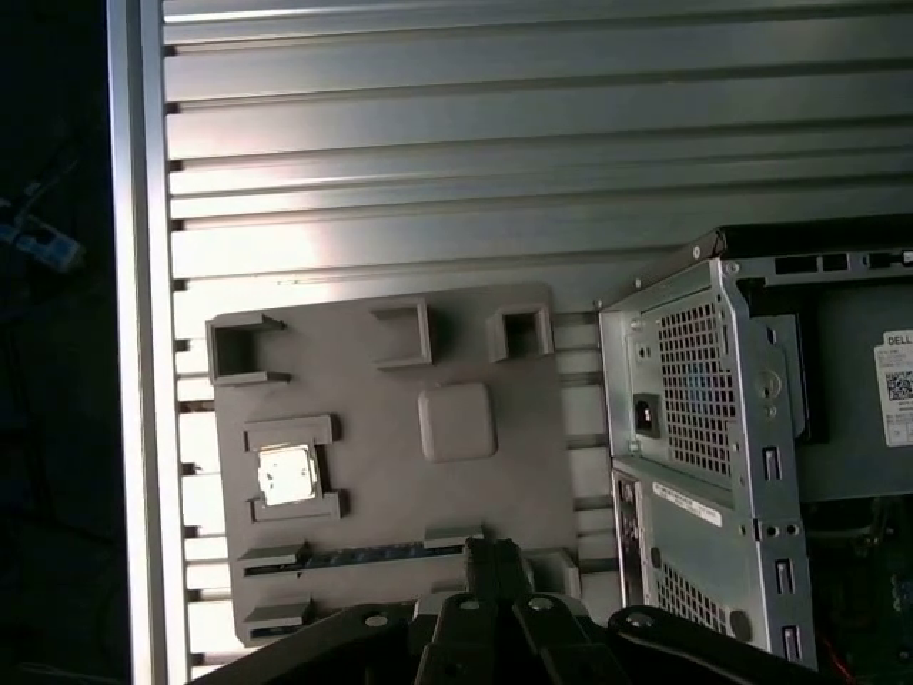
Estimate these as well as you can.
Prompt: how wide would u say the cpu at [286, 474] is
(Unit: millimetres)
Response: 35 mm

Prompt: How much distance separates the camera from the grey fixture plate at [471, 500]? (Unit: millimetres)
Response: 354 mm

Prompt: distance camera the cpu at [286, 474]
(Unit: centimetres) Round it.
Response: 34 cm

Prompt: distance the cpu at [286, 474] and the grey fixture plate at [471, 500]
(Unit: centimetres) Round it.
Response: 11 cm

